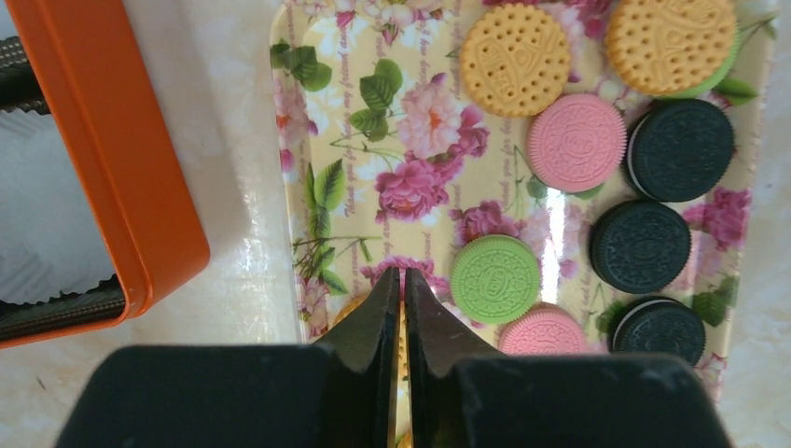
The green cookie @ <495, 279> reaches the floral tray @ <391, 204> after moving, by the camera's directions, 5.1 centimeters left, 3.6 centimeters up and 0.1 centimeters forward.
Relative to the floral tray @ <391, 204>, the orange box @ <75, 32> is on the left in the image.
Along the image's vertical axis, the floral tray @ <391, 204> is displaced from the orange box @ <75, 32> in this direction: down.
